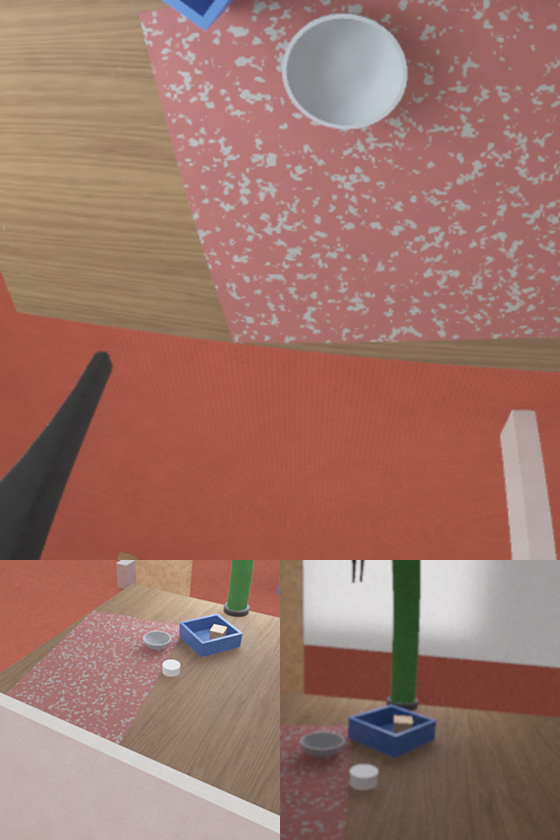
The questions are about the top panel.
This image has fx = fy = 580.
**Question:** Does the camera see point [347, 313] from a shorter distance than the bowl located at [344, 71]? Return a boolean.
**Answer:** False

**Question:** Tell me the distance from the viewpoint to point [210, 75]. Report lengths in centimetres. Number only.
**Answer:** 42.1

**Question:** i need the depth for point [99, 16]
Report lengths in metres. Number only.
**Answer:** 0.401

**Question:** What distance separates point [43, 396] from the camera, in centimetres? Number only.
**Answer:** 196.9

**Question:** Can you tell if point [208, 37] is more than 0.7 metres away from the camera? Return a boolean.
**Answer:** False

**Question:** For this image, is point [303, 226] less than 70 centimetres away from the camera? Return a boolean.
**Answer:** True

